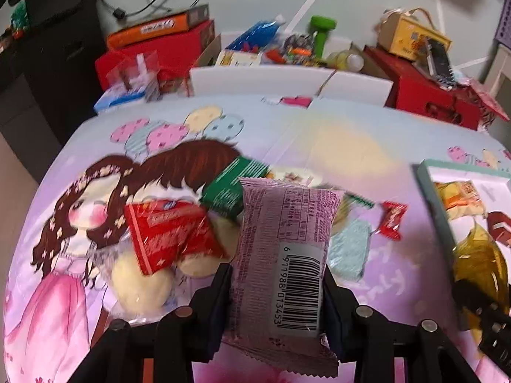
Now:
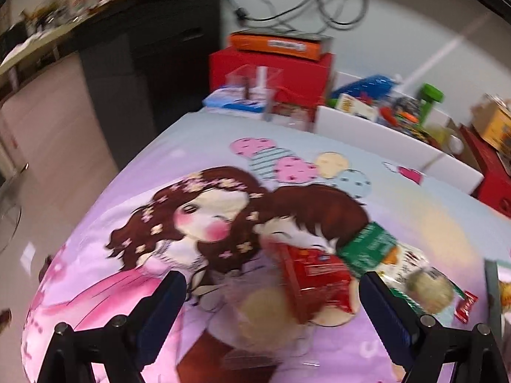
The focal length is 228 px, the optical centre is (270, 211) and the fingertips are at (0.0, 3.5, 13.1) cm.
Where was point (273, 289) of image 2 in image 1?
[129, 249]
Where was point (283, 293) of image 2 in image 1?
[135, 252]
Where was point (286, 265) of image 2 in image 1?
[133, 224]
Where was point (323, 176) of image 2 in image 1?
[193, 132]
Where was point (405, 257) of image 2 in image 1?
[282, 180]
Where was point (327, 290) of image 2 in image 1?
[172, 236]
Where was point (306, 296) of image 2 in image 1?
[148, 248]
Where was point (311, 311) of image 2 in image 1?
[156, 260]
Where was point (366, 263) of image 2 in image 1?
[227, 199]
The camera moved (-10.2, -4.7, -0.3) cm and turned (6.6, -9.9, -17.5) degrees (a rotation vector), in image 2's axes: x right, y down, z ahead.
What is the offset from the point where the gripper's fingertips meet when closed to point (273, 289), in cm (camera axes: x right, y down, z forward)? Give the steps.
Match in image 1: (129, 249)
Lens distortion: too large to triangulate
Depth ≈ 18.7 cm
Right of the camera ≈ 0.2 cm
Down from the camera ≈ 6.7 cm
From the fingertips = (right, down, depth) − fingertips = (0.2, 6.7, 18.7) − (0.0, 3.5, 13.1) = (0.2, 3.2, 5.6) cm
Would the fingertips close on that exact spot? no
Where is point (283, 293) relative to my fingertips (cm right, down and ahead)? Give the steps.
Match in image 1: (135, 252)
Lens distortion: too large to triangulate
Depth ≈ 18.2 cm
Right of the camera ≈ 1.1 cm
Down from the camera ≈ 6.9 cm
From the fingertips = (right, down, depth) − fingertips = (1.1, 6.9, 18.2) − (0.0, 3.5, 13.1) = (1.1, 3.4, 5.1) cm
Would the fingertips close on that exact spot? no
